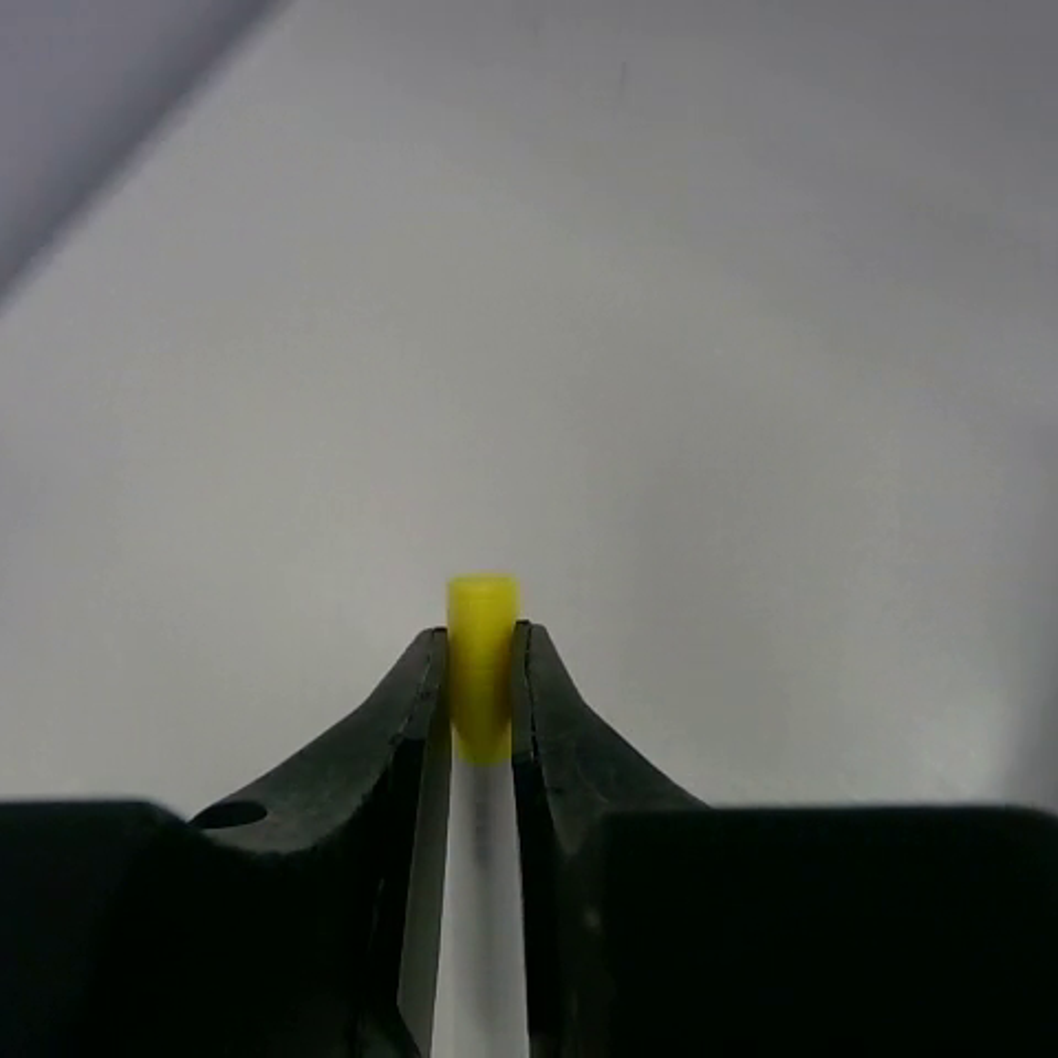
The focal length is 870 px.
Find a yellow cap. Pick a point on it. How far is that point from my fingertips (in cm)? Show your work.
Where the fingertips would meet: pixel (484, 648), depth ~ 14.9 cm
Yellow cap: pixel (483, 605), depth ~ 14.4 cm
Ahead = object depth - fingertip depth = 14.4 - 14.9 = -0.5 cm
Right of the fingertips ~ 0.0 cm
Down from the fingertips ~ -0.8 cm
Distance = sqrt(ahead**2 + right**2 + down**2) = sqrt((-0.5)**2 + 0.0**2 + (-0.8)**2) = 0.9 cm
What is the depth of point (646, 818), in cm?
3.3
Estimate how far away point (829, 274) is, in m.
0.304
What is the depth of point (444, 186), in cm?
35.6
